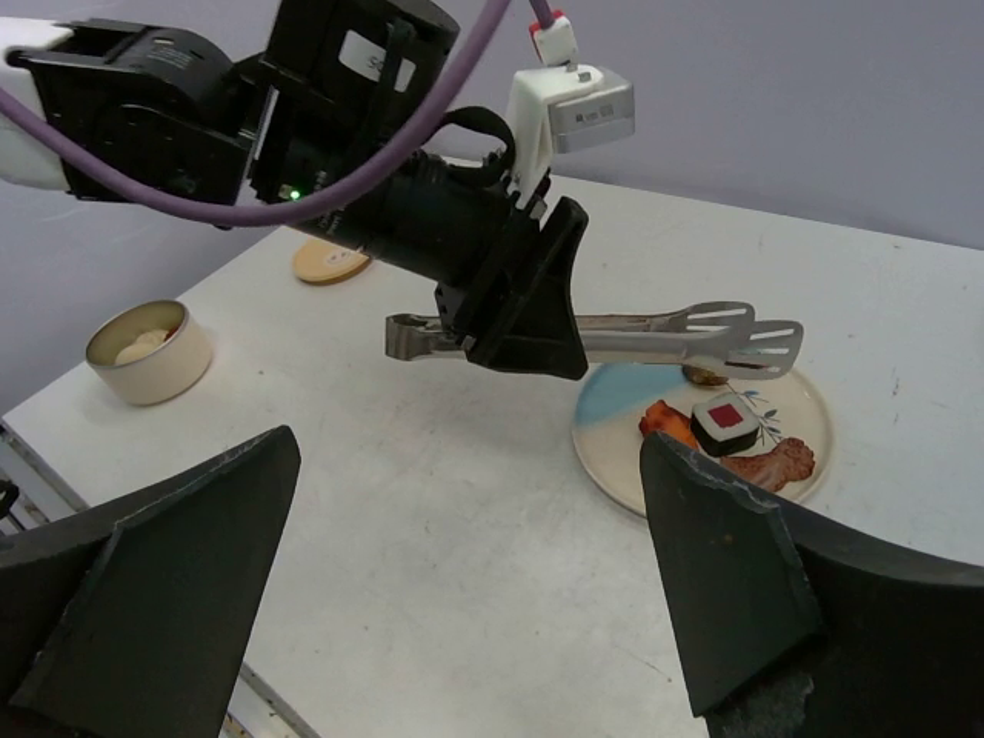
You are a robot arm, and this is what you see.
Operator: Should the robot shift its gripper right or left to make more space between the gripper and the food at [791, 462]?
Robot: Left
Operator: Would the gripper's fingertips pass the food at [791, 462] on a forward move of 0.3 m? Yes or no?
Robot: Yes
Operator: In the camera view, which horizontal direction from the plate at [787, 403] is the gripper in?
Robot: Left
